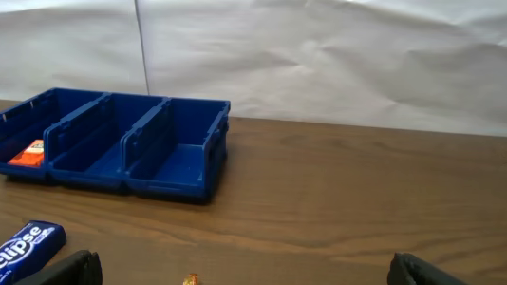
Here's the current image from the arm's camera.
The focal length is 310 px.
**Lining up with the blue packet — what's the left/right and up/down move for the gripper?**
left 8.1 inches / down 5.3 inches

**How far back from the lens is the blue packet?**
11.0 inches

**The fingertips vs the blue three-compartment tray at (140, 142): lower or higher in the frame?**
lower

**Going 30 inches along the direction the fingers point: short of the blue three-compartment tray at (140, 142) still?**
nope

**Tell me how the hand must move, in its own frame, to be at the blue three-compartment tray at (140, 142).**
left 5.5 inches / down 3.7 inches / forward 10.9 inches

